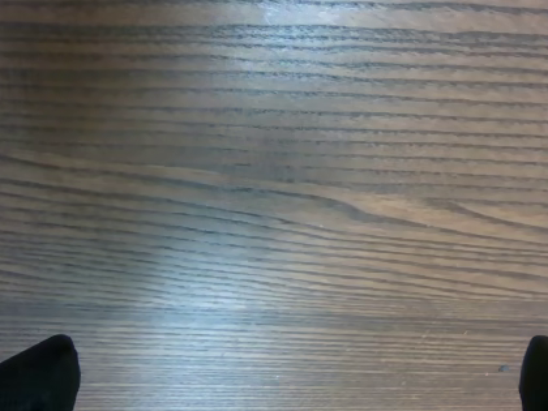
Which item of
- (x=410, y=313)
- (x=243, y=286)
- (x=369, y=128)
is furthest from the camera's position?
(x=410, y=313)

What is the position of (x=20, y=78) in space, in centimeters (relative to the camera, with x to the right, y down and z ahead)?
(-9.5, -4.7, 16.1)

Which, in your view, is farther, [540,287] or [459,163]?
[540,287]

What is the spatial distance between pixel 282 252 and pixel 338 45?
0.099 meters

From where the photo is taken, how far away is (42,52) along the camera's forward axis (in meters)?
0.159

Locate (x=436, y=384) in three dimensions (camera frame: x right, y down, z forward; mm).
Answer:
(106, 116, 269)

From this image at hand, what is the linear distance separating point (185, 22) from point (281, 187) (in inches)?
3.10

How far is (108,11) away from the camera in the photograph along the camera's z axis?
157 mm

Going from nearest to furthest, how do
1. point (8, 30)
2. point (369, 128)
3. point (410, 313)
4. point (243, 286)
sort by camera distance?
point (8, 30), point (369, 128), point (243, 286), point (410, 313)

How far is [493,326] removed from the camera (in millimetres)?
256

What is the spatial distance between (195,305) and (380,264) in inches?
3.87

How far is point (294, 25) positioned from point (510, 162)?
0.426 ft

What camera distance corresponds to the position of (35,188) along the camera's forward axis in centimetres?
17.9

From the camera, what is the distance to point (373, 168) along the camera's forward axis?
20.0 cm

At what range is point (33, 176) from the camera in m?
0.177

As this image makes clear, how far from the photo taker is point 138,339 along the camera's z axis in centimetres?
21.7

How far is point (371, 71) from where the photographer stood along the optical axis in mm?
181

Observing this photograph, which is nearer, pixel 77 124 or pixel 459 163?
pixel 77 124

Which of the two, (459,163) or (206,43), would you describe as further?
(459,163)

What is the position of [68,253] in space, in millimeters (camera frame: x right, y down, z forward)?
(-92, 22, 193)

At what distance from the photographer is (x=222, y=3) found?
16.1 centimetres

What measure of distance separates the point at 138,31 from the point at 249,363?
6.86 inches

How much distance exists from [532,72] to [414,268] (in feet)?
0.367
